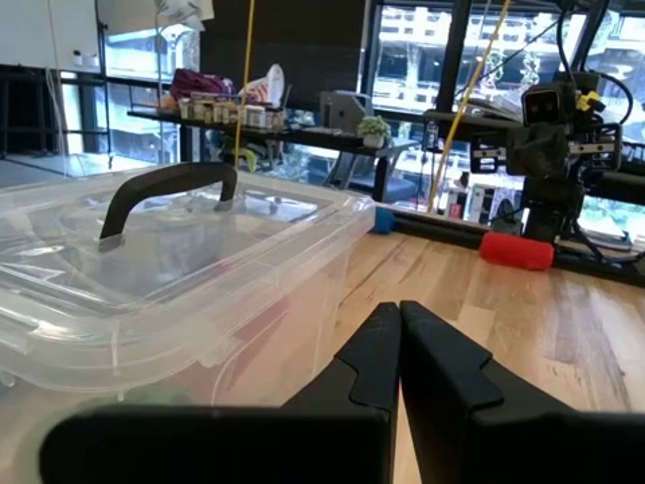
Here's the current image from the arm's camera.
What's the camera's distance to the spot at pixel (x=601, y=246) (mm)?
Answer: 704
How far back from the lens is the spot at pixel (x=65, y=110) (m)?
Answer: 4.260
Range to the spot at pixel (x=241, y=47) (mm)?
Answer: 3576
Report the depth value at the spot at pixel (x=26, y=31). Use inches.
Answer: 142.2
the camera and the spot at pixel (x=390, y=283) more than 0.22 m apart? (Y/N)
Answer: Y
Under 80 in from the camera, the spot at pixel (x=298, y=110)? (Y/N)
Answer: N
